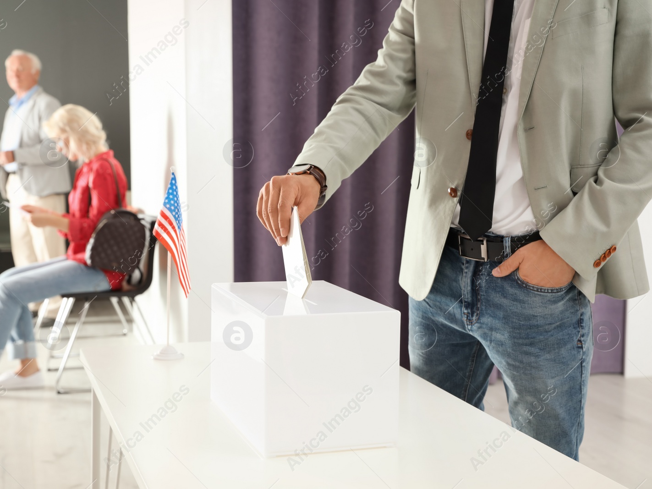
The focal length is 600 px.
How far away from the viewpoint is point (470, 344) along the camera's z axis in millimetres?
1146

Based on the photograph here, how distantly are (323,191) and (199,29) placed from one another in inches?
62.6

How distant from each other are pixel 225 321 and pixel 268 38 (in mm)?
1595

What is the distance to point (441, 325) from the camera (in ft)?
3.67

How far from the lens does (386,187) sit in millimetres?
2344

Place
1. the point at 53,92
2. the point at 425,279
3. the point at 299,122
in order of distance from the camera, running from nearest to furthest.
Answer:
the point at 425,279 → the point at 299,122 → the point at 53,92

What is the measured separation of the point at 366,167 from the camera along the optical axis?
2353mm

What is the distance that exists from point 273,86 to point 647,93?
152 centimetres

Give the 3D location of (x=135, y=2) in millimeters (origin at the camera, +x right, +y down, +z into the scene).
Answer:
(-1225, -1557, 3850)

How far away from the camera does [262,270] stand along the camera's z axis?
89.7 inches

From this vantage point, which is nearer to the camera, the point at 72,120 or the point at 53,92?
the point at 72,120

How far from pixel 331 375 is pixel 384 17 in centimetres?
182

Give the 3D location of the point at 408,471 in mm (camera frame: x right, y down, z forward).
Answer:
(98, 268, 704)

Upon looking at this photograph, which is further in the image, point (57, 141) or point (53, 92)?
point (53, 92)

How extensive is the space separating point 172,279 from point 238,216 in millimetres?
934

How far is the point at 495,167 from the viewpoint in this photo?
3.40ft

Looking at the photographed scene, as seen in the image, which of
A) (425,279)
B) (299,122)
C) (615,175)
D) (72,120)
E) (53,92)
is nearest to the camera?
(615,175)

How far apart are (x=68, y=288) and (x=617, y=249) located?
2.53m

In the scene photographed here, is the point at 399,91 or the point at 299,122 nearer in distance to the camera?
the point at 399,91

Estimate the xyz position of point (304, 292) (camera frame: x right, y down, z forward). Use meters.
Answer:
(-0.03, 0.06, 0.78)

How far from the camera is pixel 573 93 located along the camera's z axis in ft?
3.16

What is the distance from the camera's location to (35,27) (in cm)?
464

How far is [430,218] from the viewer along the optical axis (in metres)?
1.10
